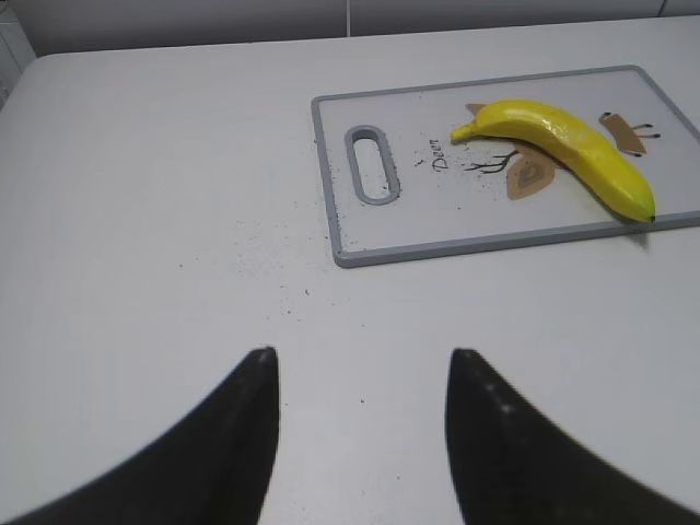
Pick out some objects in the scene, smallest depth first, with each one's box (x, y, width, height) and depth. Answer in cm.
- yellow banana: [451, 100, 204, 122]; 45.0 cm
- gray cutting board: [312, 66, 388, 201]; 46.0 cm

